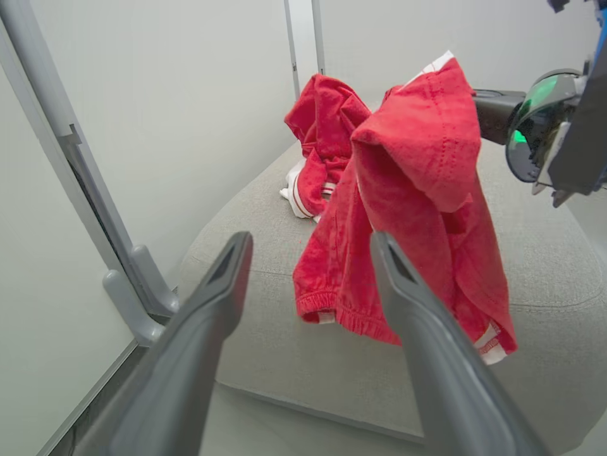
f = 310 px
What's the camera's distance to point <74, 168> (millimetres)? About 538 millimetres from the camera.
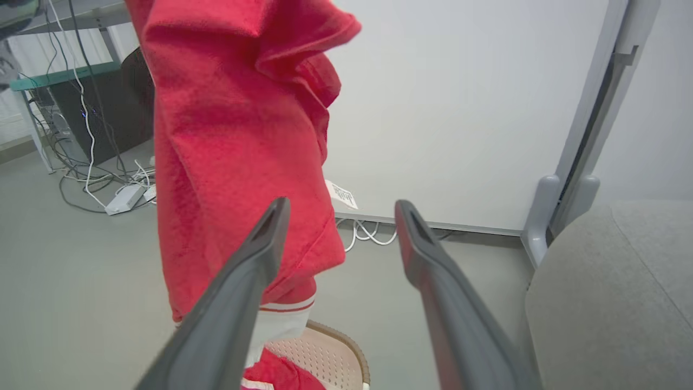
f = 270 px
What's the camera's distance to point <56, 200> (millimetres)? About 1170 millimetres from the camera.
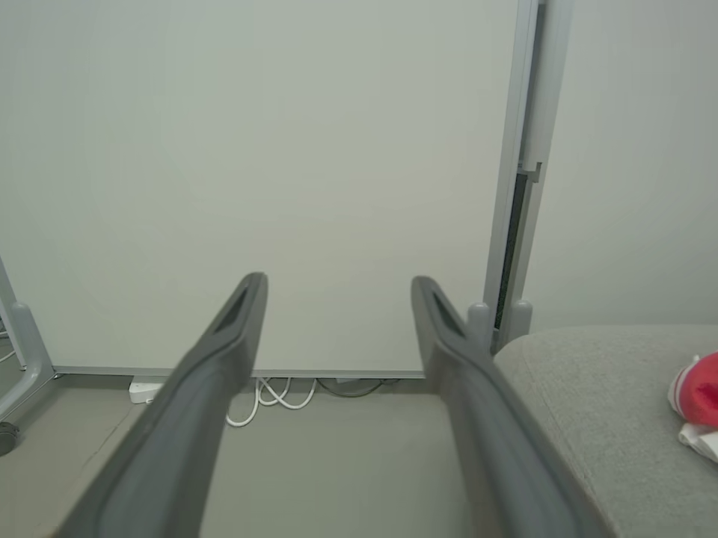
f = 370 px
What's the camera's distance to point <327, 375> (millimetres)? About 784 millimetres from the camera.
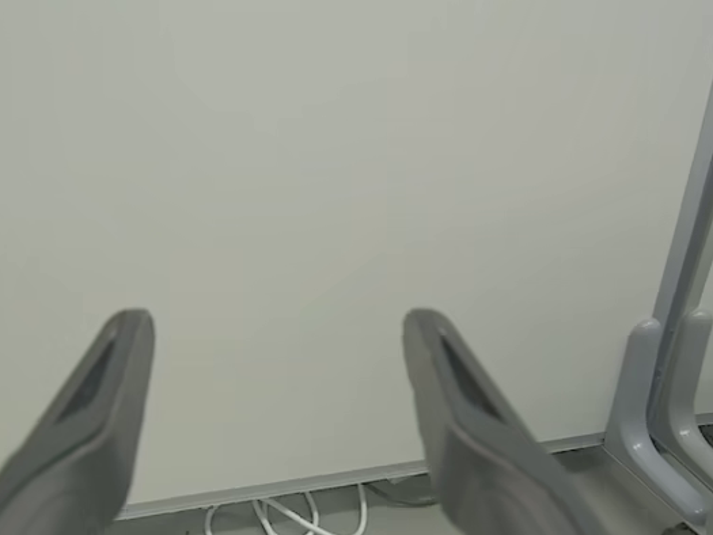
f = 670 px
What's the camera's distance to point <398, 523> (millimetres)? About 821 millimetres from the camera.
